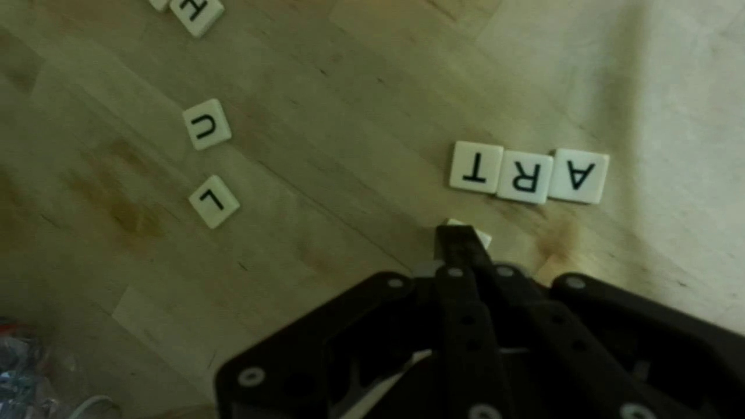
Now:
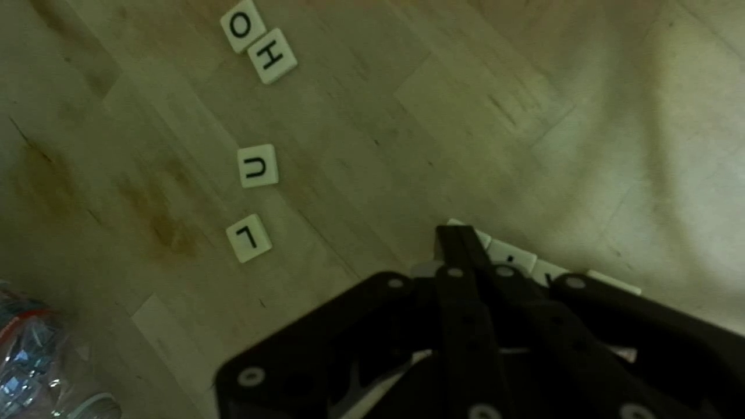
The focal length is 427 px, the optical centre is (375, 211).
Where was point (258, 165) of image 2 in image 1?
[207, 123]
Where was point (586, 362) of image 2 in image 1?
on the gripper
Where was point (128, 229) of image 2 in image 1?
[87, 224]
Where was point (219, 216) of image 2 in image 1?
[179, 187]
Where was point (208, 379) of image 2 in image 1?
[204, 361]
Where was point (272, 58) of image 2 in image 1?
[197, 7]
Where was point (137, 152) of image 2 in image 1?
[78, 141]
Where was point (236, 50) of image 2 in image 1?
[158, 7]
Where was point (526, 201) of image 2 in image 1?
[482, 95]
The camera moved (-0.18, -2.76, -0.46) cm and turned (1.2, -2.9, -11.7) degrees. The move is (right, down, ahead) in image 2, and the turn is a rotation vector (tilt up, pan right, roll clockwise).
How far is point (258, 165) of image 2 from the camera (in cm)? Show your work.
In image 1: (207, 123)
Lens distortion: small
With the camera's turn undone = (207, 123) rotated by (-1.2, 2.9, 11.7) degrees = (252, 104)
Disparity in y = 104 - 165 = -61 px
Pixels from centre = 104 - 211 = -107 px
Depth = (focal length * move down - pixels from centre * move ahead) / disparity = (427 * (-2.76) - (-107) * (-0.46)) / (-61) = (-1178.52 - 49.22) / (-61) = -1227.74 / (-61) = 20.1 cm
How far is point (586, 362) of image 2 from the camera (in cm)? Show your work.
In image 1: it moves with the camera, so can't triangulate
Depth: about 8.2 cm
